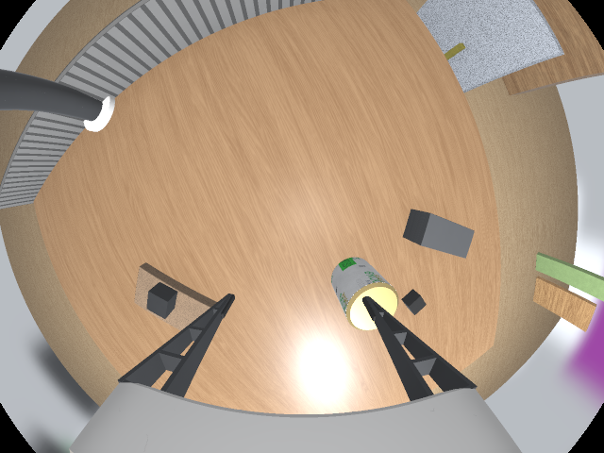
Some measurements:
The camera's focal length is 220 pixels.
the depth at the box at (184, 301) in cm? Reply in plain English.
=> Roughly 32.5 cm from the viewpoint.
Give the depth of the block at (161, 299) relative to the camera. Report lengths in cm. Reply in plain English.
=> 28.1 cm.
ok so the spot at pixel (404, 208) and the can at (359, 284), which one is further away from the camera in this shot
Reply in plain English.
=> The more distant is the spot at pixel (404, 208).
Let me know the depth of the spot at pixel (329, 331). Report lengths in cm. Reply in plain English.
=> Depth: 38.0 cm.
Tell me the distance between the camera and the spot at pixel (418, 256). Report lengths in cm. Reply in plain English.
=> Roughly 36.4 cm from the viewpoint.
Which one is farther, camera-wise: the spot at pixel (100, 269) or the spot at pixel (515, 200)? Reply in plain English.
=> The spot at pixel (515, 200) is the farther one.
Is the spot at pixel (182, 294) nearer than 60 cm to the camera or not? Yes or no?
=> Yes
